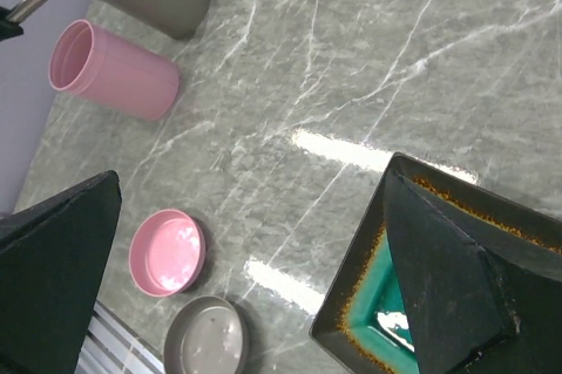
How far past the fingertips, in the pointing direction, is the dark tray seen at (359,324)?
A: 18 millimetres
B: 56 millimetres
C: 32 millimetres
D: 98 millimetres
B

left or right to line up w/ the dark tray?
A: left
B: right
B

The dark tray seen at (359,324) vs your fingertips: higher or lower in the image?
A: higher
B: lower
B

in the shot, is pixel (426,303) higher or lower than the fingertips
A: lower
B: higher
A

